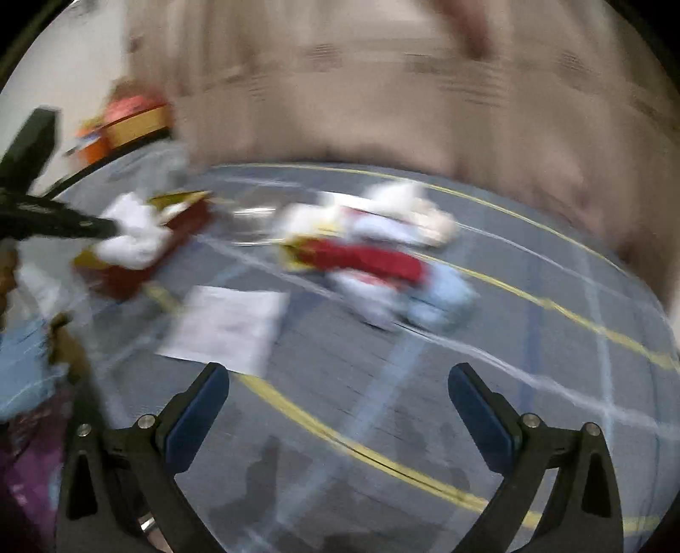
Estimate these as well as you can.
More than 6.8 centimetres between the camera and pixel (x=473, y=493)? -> yes
